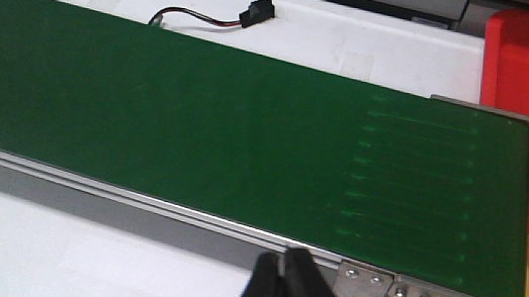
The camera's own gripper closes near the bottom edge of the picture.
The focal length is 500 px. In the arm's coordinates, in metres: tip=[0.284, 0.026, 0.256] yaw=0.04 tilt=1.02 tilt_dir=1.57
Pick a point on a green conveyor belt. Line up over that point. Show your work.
Green conveyor belt: at (399, 181)
Spot straight below the gripper: below the image
Offset right in the image ≈ 0.085 m
Offset up in the image ≈ 0.146 m
Image right, in the arm's axes = (cos(yaw), sin(yaw)) = (cos(0.04), sin(0.04)) = (0.999, 0.040)
Image up, in the arm's axes = (-sin(yaw), cos(yaw)) = (-0.040, 0.999)
Move = offset right * image right + offset up * image up = 0.085 * (0.999, 0.040) + 0.146 * (-0.040, 0.999) = (0.079, 0.149) m
Goal = tip + move = (0.284, 0.026) + (0.079, 0.149) = (0.363, 0.175) m
Length of the move = sqrt(0.079^2 + 0.149^2) = 0.169 m
Lined up before moving (within 0.02 m)? 0.169 >= 0.02, so no
